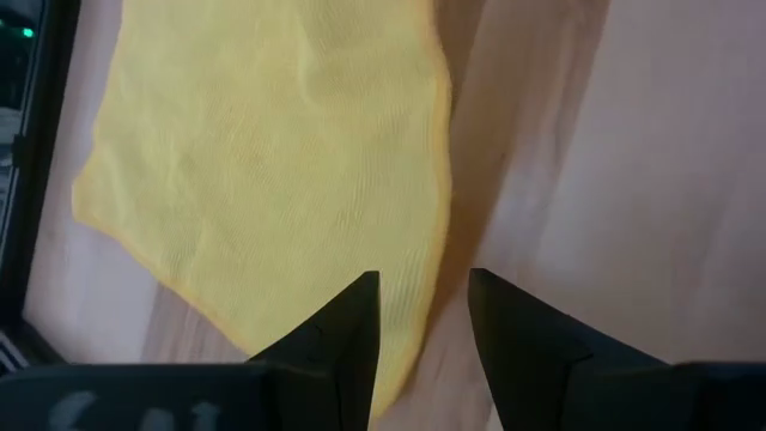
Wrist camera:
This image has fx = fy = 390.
What two moves in the plane at right angles to the fingers would put the TCP in line with the yellow towel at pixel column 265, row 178?
left by 0.072m / up by 0.008m
